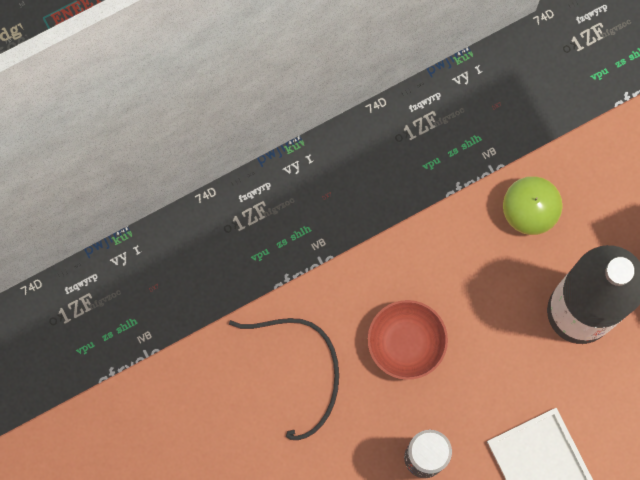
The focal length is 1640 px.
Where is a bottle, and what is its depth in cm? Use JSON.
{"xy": [595, 294], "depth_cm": 190.1}
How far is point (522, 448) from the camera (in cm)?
212.4
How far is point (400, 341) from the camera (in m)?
2.151
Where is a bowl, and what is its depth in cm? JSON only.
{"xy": [407, 339], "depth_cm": 215.1}
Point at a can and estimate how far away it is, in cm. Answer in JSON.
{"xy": [428, 454], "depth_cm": 199.3}
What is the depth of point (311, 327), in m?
2.155
